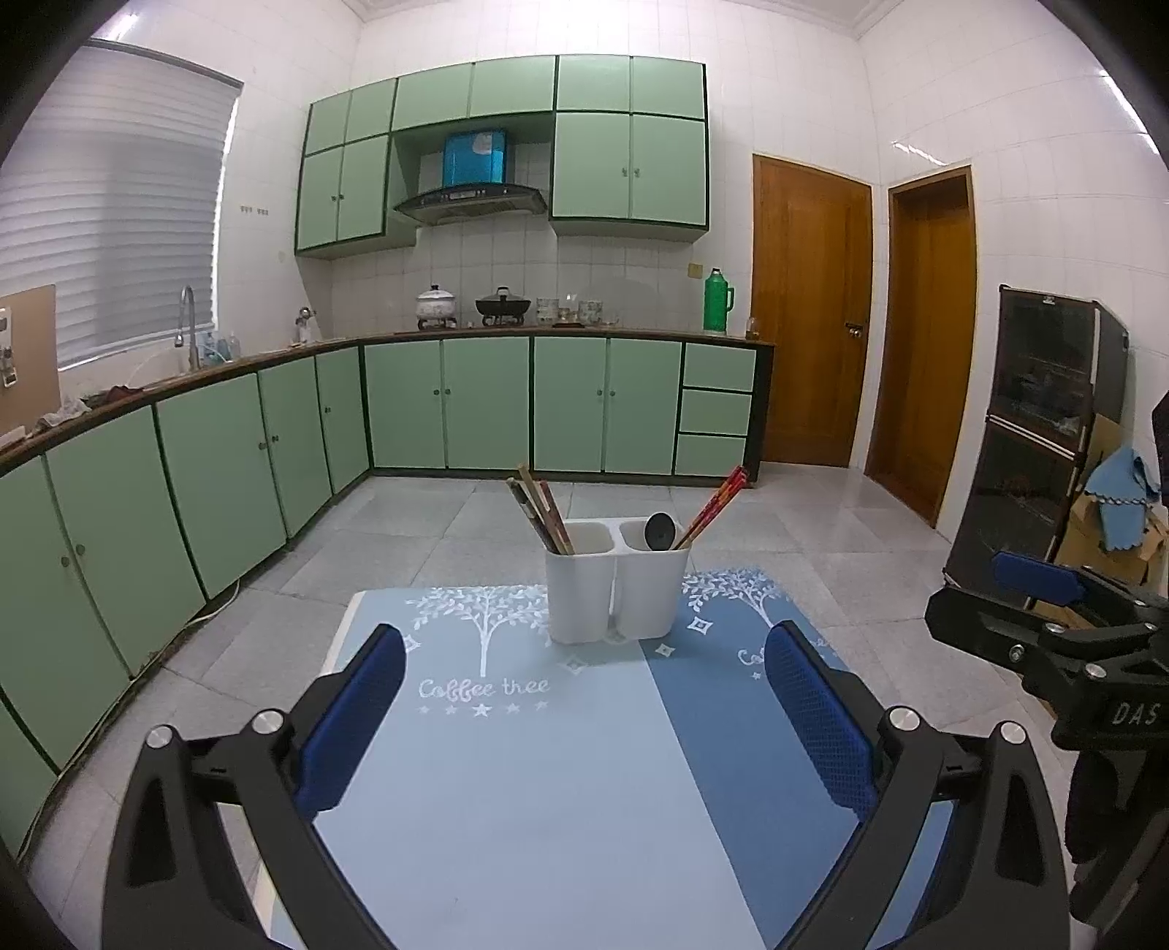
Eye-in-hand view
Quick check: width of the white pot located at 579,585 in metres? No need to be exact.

0.07 metres.

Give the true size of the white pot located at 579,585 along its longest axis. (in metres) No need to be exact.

0.14 metres.

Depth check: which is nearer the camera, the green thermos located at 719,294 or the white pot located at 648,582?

The white pot.

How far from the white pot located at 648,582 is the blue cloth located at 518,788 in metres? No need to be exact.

0.24 metres.

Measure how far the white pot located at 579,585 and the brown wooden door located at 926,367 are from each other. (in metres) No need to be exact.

2.75 metres.

